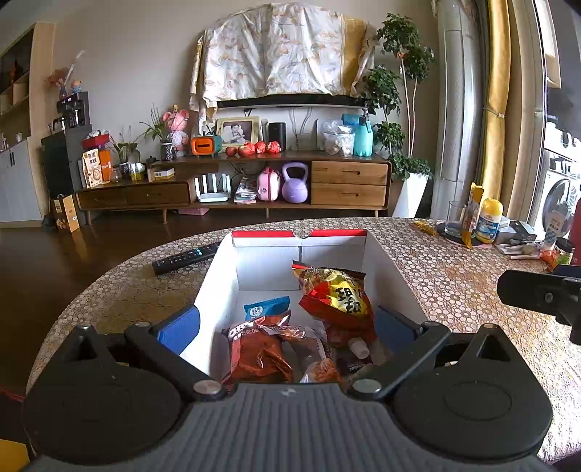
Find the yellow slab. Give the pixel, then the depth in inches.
This photo doesn't show any yellow slab.

Has the brown bag at (x=260, y=350) got more than 20in of space between it and the camera? Return a boolean.
false

Give me the depth of pixel (x=94, y=62). A rough figure will do. Reply in plain English.
Pixel (x=94, y=62) appears at a camera distance of 61in.

How far does the TV cabinet at (x=236, y=185) lie from the point of view of this shot? A rough figure will do. Reply in plain English.
As far as I can tell, the TV cabinet at (x=236, y=185) is 74in from the camera.

hey which is further back, the black remote or pixel (x=256, y=50)
Reply in plain English.
Of the black remote and pixel (x=256, y=50), the one farther from the camera is pixel (x=256, y=50).

Depth reading at pixel (x=454, y=69)? A rough figure will do. Reply in plain English.
Pixel (x=454, y=69) sits 48in from the camera.

